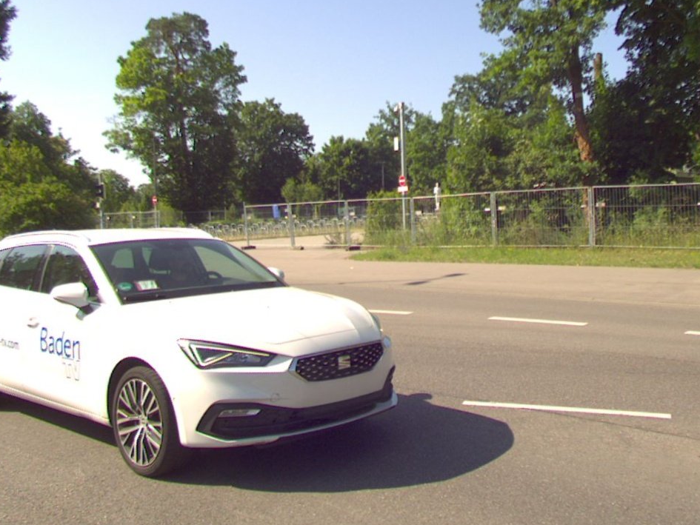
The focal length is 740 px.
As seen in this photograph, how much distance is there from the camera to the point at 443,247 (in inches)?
1047

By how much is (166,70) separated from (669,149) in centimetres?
5490

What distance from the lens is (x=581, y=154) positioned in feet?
81.7

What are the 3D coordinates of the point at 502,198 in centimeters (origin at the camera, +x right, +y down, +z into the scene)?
(546, -225, 2610)

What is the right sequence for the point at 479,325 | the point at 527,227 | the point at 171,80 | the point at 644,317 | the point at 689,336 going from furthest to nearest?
the point at 171,80
the point at 527,227
the point at 644,317
the point at 479,325
the point at 689,336

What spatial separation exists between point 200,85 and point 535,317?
233 feet

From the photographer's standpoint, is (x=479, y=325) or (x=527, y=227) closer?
(x=479, y=325)

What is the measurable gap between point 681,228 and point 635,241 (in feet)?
9.23

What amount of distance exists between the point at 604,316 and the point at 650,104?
58.8 ft

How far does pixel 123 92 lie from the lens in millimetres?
74879

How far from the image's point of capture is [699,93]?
78.4ft

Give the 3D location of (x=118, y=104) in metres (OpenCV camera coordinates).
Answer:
(-23.43, -15.69, 74.89)

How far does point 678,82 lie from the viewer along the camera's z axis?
24.7 meters

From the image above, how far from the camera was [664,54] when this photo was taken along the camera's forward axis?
2569 centimetres

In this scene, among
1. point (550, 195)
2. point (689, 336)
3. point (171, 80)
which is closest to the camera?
point (689, 336)

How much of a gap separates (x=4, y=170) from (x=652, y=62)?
39.7 m

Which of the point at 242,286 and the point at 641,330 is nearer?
the point at 242,286

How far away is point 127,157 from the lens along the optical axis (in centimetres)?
7852

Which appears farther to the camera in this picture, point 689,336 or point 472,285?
point 472,285

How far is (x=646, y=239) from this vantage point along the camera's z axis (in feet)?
72.5

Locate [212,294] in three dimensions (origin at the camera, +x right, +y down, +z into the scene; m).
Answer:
(-1.00, 0.22, 5.48)

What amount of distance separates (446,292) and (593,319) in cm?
515

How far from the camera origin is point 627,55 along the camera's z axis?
25.5 m
